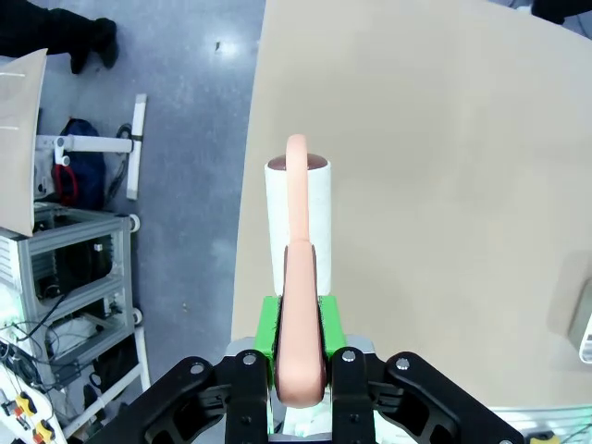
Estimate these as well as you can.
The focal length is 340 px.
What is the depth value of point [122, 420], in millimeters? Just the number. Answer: 76
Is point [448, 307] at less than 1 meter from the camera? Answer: yes
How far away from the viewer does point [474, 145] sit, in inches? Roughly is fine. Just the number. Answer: 15
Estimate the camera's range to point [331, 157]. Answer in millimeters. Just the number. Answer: 421
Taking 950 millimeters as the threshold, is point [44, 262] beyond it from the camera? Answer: yes
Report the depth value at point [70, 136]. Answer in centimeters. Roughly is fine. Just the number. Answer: 102
